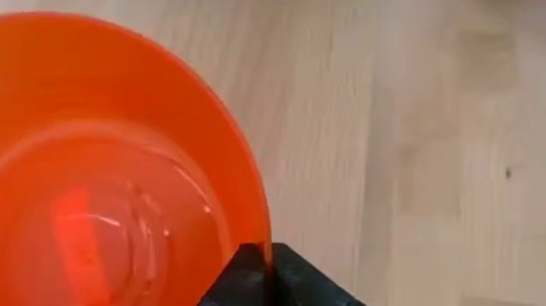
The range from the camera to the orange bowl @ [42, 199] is 0.133 metres.
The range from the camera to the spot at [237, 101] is 0.168 metres.
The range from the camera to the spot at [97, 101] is 0.134 metres.
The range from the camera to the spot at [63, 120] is 0.136 metres.
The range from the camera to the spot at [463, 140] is 0.345 metres.
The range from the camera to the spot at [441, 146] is 0.342 metres.
